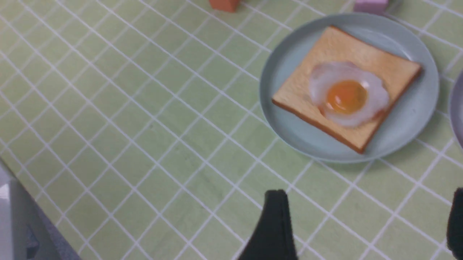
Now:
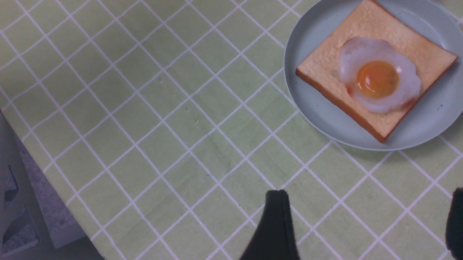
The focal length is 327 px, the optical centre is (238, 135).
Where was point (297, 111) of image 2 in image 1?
[277, 136]
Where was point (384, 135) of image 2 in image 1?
[359, 146]
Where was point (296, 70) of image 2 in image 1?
[272, 100]
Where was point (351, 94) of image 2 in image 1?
[324, 114]
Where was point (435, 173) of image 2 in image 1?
[417, 175]
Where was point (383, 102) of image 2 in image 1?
[353, 115]
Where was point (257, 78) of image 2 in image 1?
[238, 112]
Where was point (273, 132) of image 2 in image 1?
[258, 158]
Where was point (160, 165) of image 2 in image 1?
[158, 205]
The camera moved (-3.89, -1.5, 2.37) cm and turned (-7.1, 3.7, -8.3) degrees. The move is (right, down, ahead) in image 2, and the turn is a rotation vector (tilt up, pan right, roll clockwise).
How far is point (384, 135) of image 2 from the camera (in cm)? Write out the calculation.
Same point in image 1: (359, 146)
Lens distortion: small
With the camera's turn undone = (359, 146) rotated by (7.1, -3.7, 8.3) degrees = (336, 121)
Parallax in x = 336 - 384 = -48 px
Pixels from centre = 336 - 238 = 98 px
Depth = (focal length · move right - pixels from centre · move ahead) / parallax = (327 · (-3.89) - 98 · 2.37) / (-48) = (-1272.03 - 232.26) / (-48) = -1504.29 / (-48) = 31.3 cm
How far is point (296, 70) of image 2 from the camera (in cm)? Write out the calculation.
Same point in image 1: (272, 100)
Lens distortion: small
With the camera's turn undone = (272, 100) rotated by (7.1, -3.7, 8.3) degrees = (259, 63)
Parallax in x = 259 - 296 = -37 px
Pixels from centre = 259 - 238 = 21 px
Depth = (focal length · move right - pixels from centre · move ahead) / parallax = (327 · (-3.89) - 21 · 2.37) / (-37) = (-1272.03 - 49.77) / (-37) = -1321.8 / (-37) = 35.7 cm
